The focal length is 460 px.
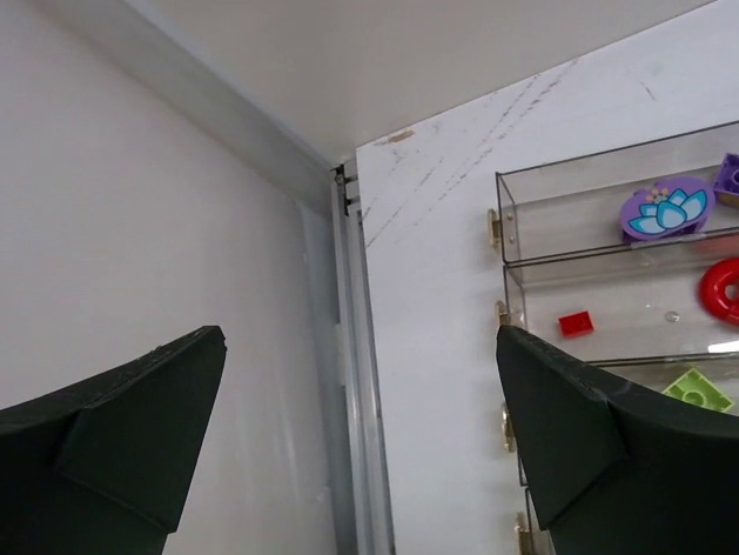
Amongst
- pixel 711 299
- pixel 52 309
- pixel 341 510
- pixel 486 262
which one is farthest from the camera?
pixel 341 510

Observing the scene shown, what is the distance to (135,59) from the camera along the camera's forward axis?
38.4 centimetres

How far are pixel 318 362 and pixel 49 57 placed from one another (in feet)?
1.24

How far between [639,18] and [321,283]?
430 millimetres

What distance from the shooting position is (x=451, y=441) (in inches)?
15.66

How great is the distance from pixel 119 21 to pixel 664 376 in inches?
19.63

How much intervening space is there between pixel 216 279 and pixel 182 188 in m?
0.09

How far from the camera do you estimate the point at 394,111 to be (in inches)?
19.17

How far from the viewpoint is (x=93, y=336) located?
0.29 metres

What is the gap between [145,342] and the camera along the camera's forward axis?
0.33 m

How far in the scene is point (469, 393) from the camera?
0.40m

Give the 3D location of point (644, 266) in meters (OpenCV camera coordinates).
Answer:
(0.221, -0.009, 0.364)

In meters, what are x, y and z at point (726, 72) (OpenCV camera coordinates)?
(0.294, -0.169, 0.375)

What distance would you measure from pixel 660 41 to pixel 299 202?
41.9 cm

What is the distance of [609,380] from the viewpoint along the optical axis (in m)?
0.09

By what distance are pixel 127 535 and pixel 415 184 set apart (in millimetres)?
433

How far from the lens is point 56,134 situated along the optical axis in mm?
309

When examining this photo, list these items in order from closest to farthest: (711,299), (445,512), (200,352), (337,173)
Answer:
(200,352), (711,299), (445,512), (337,173)

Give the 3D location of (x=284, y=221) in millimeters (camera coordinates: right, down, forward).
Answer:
(-102, -67, 560)

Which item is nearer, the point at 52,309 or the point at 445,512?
the point at 52,309

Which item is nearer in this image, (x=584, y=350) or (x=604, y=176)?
(x=584, y=350)

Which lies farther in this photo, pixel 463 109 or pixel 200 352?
pixel 463 109

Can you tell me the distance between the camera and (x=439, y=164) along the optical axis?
480 mm
